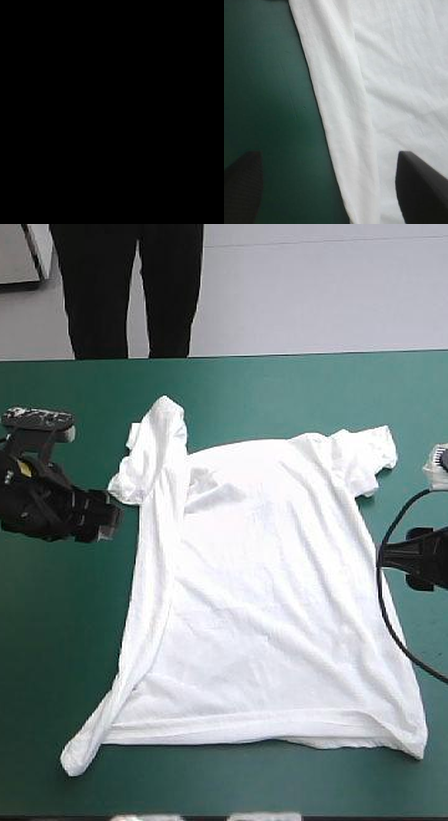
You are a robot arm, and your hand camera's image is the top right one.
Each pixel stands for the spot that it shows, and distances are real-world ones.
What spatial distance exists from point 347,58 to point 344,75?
20 mm

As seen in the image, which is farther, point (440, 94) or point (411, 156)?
point (440, 94)

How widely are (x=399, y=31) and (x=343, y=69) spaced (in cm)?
8.0

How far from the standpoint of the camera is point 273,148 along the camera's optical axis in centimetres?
29.4

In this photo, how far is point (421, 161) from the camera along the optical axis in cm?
10.7

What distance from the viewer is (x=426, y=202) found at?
0.091 metres

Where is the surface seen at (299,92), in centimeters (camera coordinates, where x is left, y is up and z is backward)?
(4.2, 2.2, -29.5)

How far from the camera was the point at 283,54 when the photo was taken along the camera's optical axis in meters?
0.291

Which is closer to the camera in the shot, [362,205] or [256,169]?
[256,169]

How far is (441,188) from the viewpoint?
0.087 meters

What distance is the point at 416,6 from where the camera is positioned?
31.0 centimetres

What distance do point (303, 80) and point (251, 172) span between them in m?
0.201

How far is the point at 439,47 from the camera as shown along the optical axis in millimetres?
318

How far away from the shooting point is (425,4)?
0.312 m

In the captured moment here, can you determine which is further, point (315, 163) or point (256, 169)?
point (315, 163)

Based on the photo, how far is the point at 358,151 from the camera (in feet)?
1.014

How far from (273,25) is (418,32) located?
171mm

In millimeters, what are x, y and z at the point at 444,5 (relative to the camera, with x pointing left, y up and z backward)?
(-130, 129, -316)

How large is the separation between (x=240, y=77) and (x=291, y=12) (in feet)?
0.303

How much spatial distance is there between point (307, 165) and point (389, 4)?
0.693 ft

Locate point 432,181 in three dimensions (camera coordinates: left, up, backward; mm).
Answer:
(-32, -23, -91)
